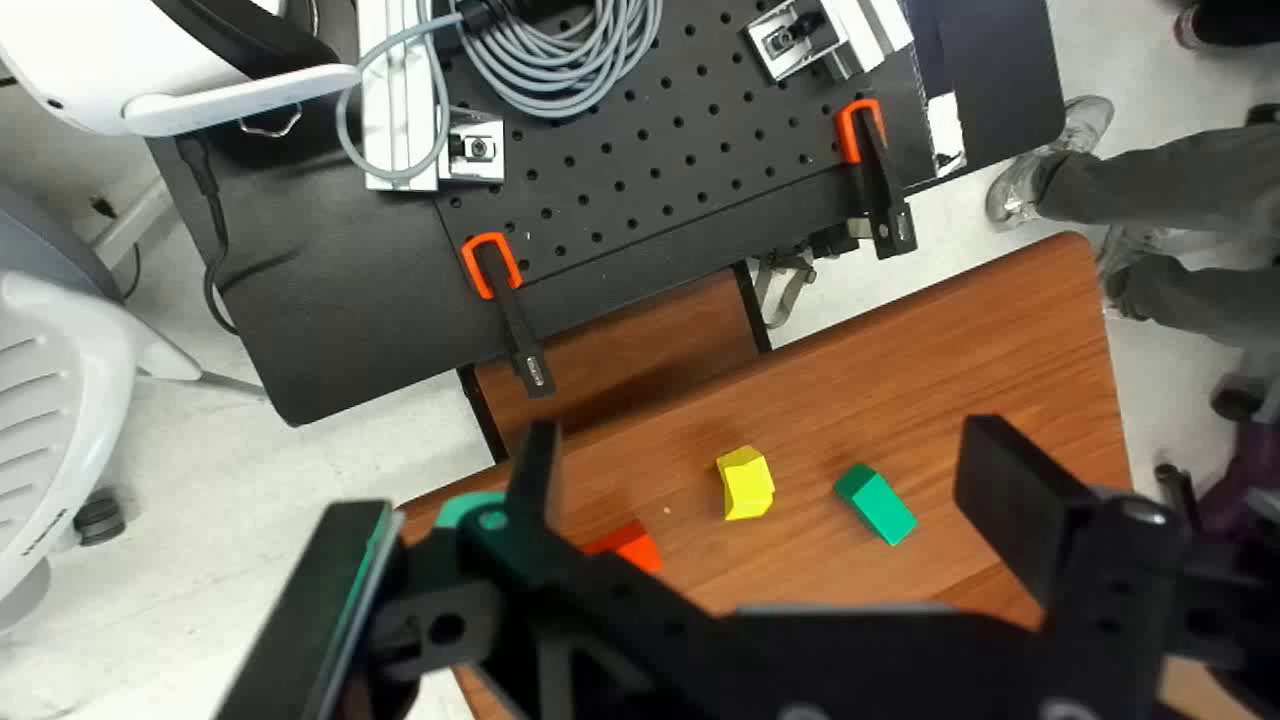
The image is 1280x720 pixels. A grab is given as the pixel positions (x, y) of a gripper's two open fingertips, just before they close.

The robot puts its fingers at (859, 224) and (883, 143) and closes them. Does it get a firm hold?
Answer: No

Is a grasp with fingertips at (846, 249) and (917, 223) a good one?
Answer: Yes

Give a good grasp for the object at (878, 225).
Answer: [[835, 195], [906, 174]]

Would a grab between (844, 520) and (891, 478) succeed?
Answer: Yes

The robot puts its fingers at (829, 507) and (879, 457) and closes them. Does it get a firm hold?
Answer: Yes

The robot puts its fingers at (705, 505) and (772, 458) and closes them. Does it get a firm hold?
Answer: Yes

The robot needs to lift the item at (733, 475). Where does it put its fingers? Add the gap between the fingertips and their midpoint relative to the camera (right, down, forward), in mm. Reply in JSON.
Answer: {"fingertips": [[701, 488], [777, 472]], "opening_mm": 61, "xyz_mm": [76, 89, 548]}

